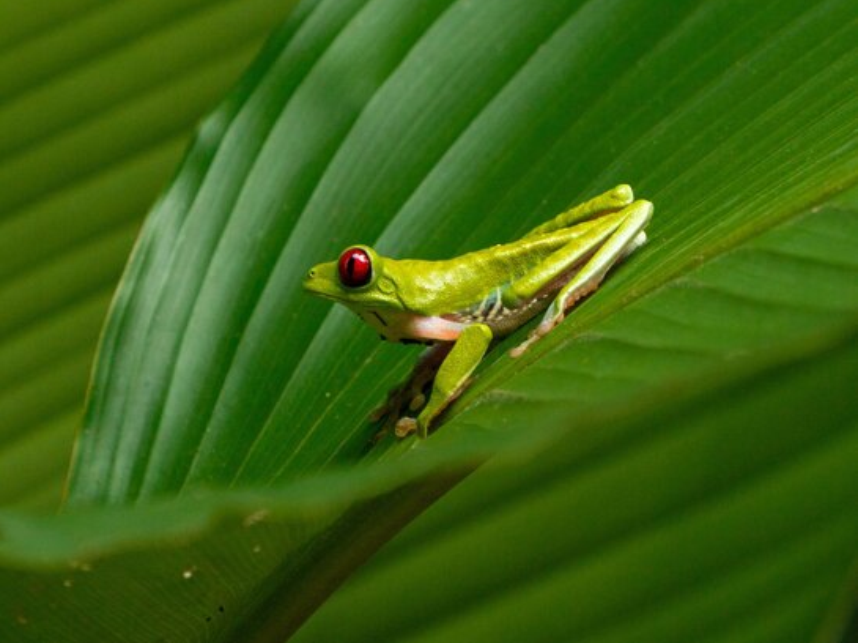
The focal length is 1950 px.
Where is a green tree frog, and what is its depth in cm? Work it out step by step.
Position in the image: (480, 295)
Edge pixels: (383, 336), (650, 216)
Apparent size = √((650 − 383)² + (336 − 216)²) = 293 px
Physical size ≈ 4.4 cm
Distance from the camera = focal length × physical size ÷ apparent size = 1950 × 4.4 ÷ 293 = 29.3 cm
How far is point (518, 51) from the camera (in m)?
0.309
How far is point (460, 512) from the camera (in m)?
0.358
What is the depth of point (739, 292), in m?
0.202
